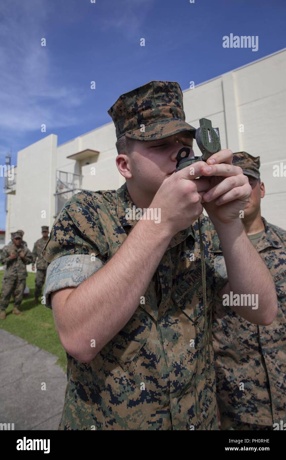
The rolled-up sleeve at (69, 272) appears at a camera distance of 0.652 m.
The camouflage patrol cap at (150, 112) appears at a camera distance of 0.819 m.
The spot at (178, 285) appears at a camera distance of 0.829 m.
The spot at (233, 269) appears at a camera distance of 0.759 m.
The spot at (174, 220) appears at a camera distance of 0.622 m.
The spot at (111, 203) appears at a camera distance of 0.850 m.
